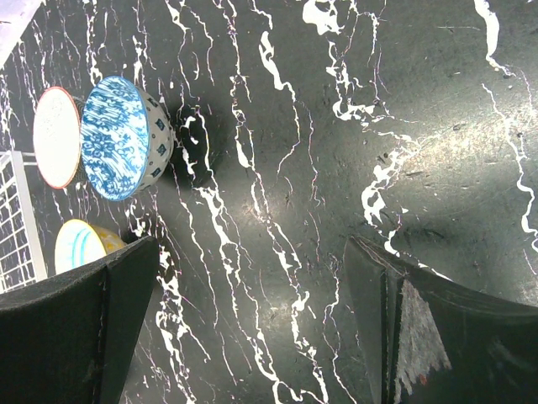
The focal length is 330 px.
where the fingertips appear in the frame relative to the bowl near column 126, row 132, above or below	Below
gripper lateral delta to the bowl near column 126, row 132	Left by 6 in
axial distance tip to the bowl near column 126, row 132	8 in
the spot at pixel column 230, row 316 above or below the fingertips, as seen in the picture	Below
